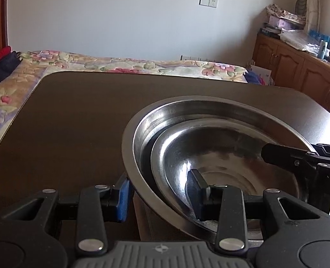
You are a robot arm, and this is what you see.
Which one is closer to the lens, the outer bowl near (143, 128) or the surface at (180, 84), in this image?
The nearer one is the outer bowl near (143, 128).
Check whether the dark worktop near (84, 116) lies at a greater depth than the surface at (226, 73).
No.
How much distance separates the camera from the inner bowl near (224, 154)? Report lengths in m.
Depth: 0.224 metres.
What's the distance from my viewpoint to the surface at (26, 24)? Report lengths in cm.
Maybe 174.4 centimetres.
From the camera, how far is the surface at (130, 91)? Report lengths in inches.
The surface at (130, 91) sits about 17.2 inches away.
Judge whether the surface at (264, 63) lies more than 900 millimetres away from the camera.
Yes.
